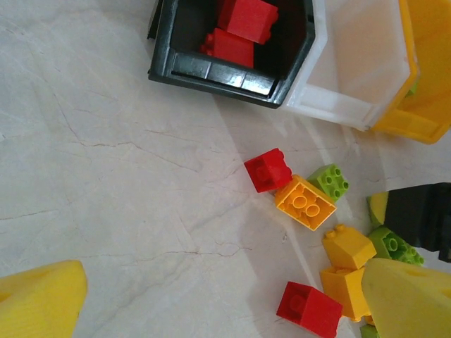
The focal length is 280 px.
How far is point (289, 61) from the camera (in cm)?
23.4
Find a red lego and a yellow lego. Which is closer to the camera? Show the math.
Red lego: at (306, 306), depth ≈ 22.2 cm
Yellow lego: at (299, 200), depth ≈ 25.3 cm
Compare the depths: 22.2 < 25.3
Closer: red lego
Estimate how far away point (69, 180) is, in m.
0.196
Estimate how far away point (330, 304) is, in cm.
23.2
